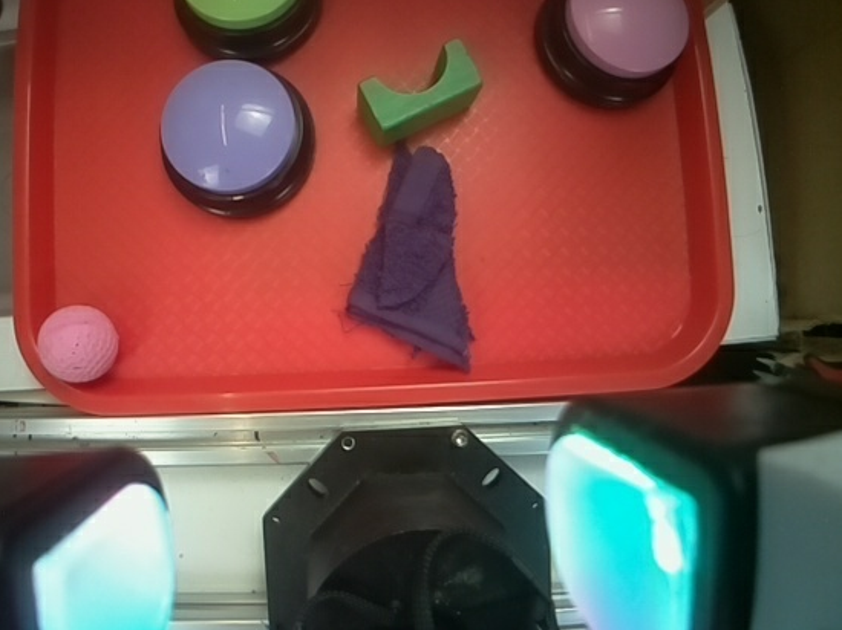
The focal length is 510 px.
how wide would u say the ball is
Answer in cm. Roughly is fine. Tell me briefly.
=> Maybe 4 centimeters.
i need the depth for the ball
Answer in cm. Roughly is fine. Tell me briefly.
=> Estimated at 25 centimeters.
